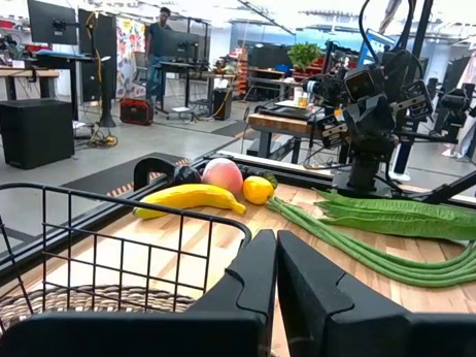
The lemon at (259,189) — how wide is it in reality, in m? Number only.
0.055

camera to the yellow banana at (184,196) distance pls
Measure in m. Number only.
0.557

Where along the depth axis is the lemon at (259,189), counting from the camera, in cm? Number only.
61.5

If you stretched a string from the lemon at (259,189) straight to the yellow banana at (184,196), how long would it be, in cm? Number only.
13.8

